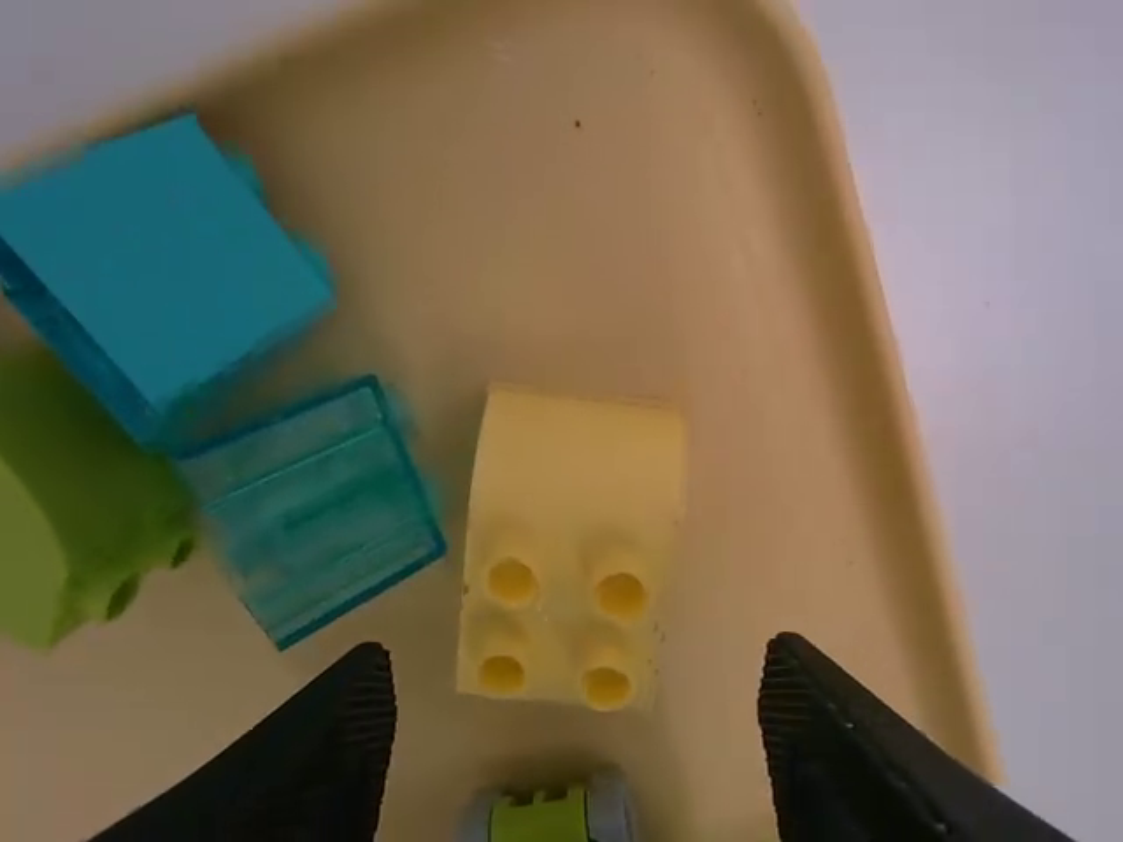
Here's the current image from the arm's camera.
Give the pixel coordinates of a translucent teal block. <316, 511>
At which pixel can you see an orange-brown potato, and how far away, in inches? I can't tell, because I don't see any orange-brown potato.
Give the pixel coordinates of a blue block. <167, 264>
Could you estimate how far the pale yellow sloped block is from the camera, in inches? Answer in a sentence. As far as I can tell, the pale yellow sloped block is 4.1 in from the camera.
